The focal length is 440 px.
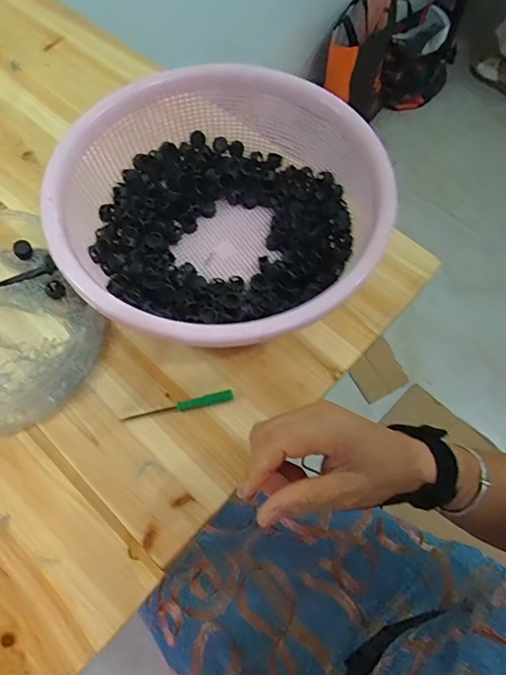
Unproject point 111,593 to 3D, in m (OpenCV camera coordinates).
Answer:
(-0.106, 0.192, 0.331)

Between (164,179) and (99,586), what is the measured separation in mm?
373

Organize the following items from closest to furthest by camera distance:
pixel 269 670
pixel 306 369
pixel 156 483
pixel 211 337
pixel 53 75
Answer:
pixel 211 337, pixel 156 483, pixel 306 369, pixel 269 670, pixel 53 75

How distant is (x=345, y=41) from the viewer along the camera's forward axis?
1.37m

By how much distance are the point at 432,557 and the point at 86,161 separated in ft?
1.85

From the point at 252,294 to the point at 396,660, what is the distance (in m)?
0.34

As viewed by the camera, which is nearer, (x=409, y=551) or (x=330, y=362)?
(x=330, y=362)

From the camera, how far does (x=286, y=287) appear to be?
0.41 metres

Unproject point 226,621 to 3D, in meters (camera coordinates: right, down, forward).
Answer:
(-0.033, 0.351, 0.546)

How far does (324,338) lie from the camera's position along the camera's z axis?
0.41m

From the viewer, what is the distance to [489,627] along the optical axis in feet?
0.94

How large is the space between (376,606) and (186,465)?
11.88 inches

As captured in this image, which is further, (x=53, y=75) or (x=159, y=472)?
(x=53, y=75)

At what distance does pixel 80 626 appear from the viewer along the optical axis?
323 mm

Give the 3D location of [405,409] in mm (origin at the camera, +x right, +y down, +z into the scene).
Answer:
(413, 194, 1195)

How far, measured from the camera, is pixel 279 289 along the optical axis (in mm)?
408

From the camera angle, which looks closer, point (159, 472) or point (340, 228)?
point (159, 472)

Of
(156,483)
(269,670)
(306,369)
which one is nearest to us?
(156,483)

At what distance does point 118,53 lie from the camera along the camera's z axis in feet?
1.92

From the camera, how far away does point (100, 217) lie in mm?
422

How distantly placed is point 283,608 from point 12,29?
85.3cm

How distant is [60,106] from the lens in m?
0.54

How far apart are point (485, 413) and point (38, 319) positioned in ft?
4.07
